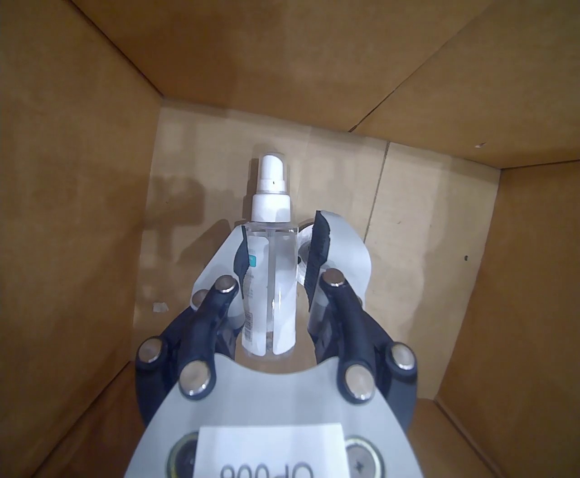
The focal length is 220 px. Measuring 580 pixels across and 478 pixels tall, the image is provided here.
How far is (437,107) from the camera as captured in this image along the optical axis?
10.9 cm

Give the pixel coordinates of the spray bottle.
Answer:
(272, 290)

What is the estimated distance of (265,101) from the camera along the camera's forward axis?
14.0 centimetres

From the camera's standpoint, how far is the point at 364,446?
0.149 ft

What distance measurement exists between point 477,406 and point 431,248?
0.446 ft

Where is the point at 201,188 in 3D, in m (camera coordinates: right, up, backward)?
(-0.061, 0.034, -0.167)

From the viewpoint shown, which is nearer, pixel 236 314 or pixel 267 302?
pixel 236 314

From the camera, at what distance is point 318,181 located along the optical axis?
170mm

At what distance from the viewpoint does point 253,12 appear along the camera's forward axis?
73 millimetres

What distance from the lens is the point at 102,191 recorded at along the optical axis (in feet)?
0.391

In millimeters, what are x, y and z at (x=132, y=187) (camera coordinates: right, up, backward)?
(-101, 31, -146)

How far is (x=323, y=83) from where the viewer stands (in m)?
0.109

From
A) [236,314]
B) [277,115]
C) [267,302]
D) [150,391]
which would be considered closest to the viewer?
[150,391]

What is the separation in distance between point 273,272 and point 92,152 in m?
0.115

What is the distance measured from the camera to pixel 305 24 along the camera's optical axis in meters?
0.074

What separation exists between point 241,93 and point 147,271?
15.0cm

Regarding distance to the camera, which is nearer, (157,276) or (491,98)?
(491,98)

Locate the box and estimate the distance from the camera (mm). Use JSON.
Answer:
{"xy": [68, 204], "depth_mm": 98}

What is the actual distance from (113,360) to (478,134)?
0.968ft
